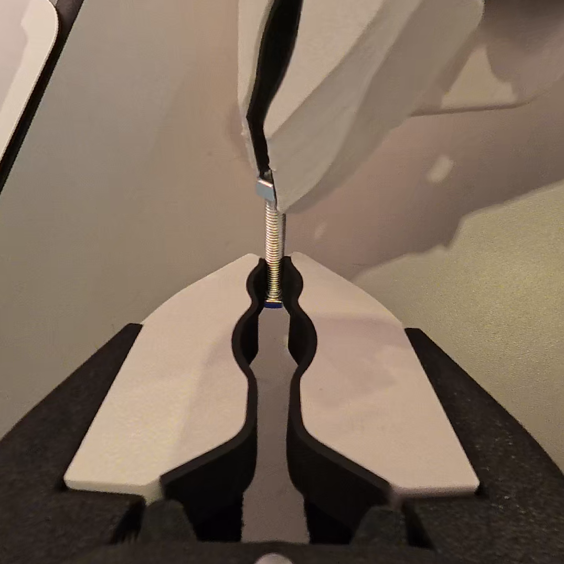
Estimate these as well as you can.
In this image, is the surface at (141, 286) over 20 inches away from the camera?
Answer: no
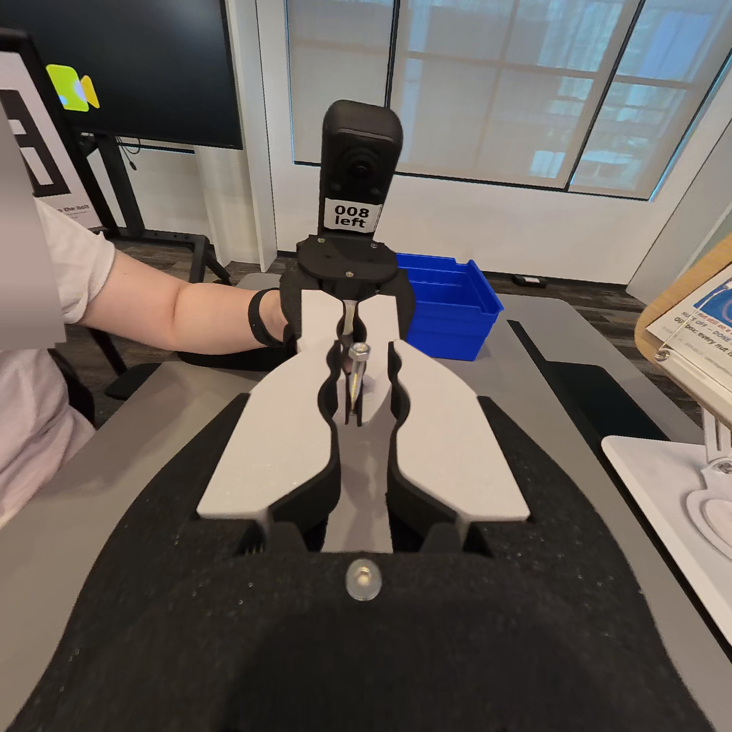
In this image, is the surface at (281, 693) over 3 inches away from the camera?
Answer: no
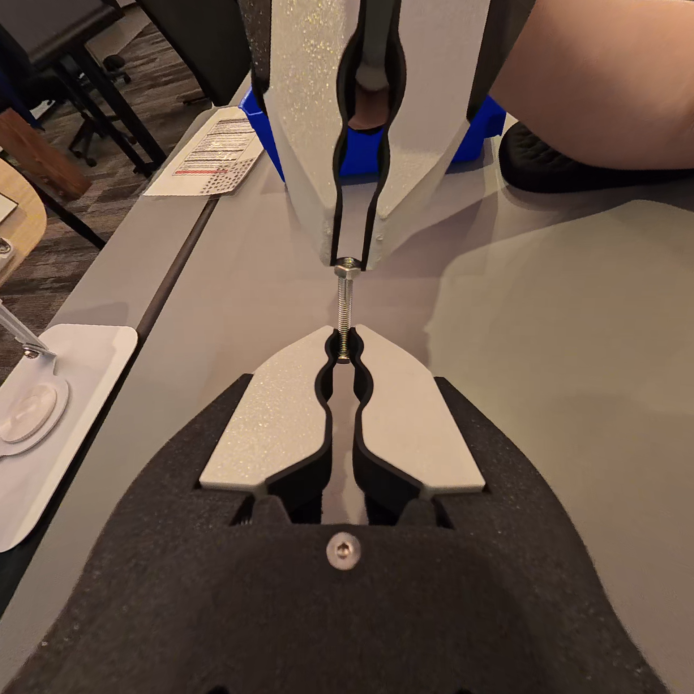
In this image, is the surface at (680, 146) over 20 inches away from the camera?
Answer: no
